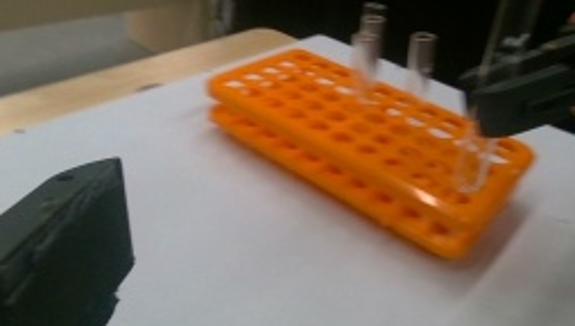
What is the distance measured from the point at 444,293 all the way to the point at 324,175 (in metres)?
0.117

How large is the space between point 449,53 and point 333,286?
1.007m

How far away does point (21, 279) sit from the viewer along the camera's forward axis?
6.5 centimetres

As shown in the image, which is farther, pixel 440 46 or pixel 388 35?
pixel 388 35

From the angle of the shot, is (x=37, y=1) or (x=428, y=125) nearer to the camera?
(x=428, y=125)

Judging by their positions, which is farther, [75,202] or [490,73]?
[490,73]

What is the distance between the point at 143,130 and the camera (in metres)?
0.426

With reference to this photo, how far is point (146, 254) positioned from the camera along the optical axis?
0.307 meters

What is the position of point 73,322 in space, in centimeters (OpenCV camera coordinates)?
(-3.3, 2.4, 7.6)

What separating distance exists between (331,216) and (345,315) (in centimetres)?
8.8

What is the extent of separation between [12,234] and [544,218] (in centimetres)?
38.8

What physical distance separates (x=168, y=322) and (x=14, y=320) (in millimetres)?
217

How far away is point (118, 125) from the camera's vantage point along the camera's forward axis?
427 mm

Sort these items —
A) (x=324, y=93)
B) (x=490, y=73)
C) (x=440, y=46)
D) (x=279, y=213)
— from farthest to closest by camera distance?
1. (x=440, y=46)
2. (x=324, y=93)
3. (x=279, y=213)
4. (x=490, y=73)

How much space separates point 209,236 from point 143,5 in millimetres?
1598

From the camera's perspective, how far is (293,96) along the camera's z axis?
405 mm

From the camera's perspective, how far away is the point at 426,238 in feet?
1.028

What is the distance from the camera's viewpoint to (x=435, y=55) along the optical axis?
3.946 feet

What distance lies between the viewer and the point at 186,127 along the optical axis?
435mm

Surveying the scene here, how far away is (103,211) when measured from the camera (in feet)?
0.277

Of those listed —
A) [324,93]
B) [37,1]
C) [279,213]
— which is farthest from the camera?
[37,1]

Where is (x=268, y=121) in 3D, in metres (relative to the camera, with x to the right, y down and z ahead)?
(-0.014, -0.032, 0.374)

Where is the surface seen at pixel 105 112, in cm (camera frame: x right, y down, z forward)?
(-16.1, -4.5, 44.4)
